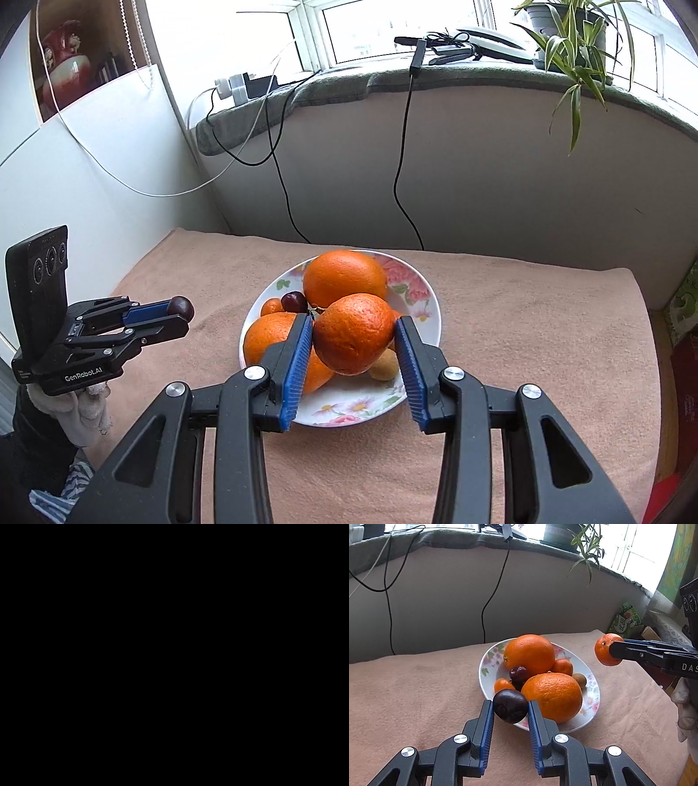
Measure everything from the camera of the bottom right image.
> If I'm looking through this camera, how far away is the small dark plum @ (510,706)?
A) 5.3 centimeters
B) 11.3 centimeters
B)
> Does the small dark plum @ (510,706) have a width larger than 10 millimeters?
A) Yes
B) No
A)
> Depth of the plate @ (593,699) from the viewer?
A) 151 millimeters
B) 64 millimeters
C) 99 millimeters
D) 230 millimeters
D)
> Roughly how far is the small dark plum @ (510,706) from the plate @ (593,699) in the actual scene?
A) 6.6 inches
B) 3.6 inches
A)
